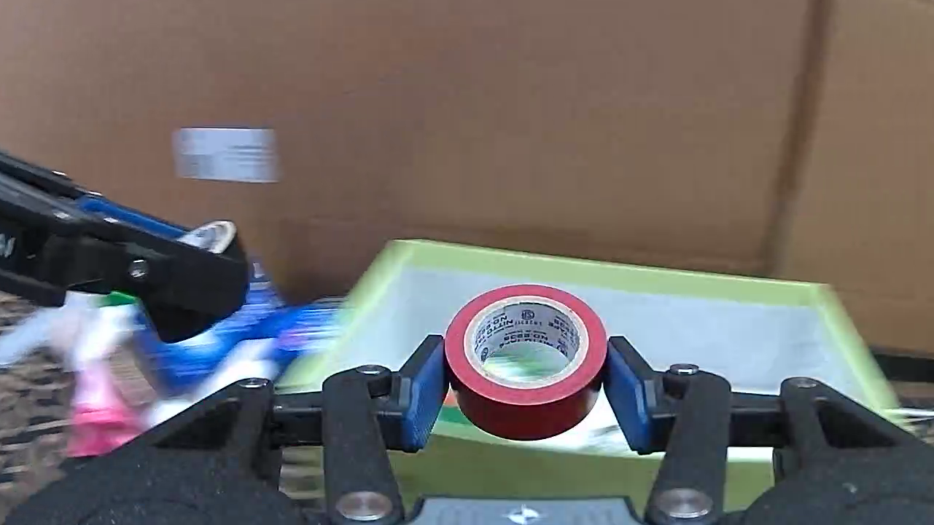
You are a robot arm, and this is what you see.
Operator: Where is the red tape roll at pixel (523,349) relative to the lime-green storage box at pixel (758,333) in the image, left or right?
Robot: left
Operator: if the fingers only open to 6 centimeters, is the red tape roll at pixel (523,349) too wide for them?
Robot: no
Operator: would the red tape roll at pixel (523,349) travel farther from the camera or closer to it on its way to the lime-green storage box at pixel (758,333)?
Robot: farther
